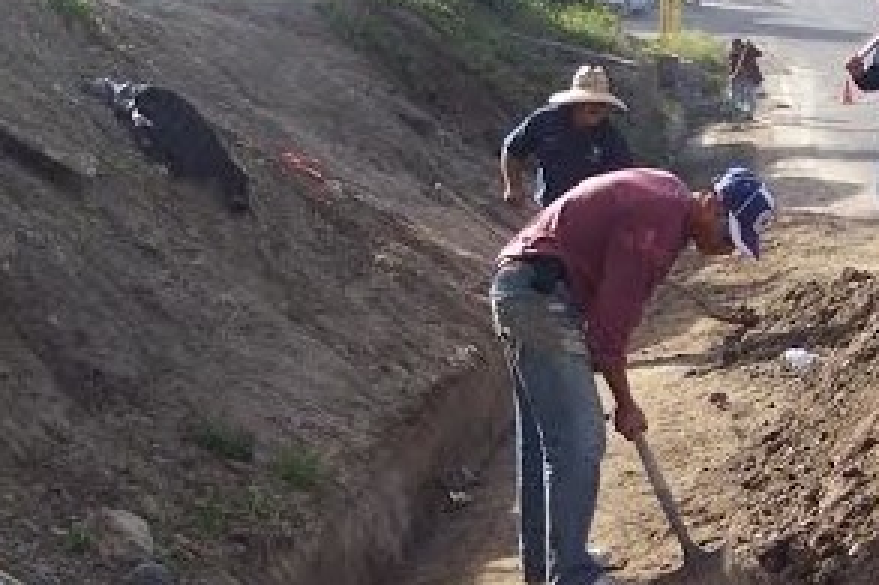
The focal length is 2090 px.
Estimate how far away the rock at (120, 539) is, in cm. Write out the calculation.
Edges: (91, 536), (154, 536)
Actual size ≈ 18.9 cm
Apparent size = 154 − 91 = 63 px
Depth = focal length × actual size / apparent size = 2090 × 18.9 / 63 = 627.0 cm
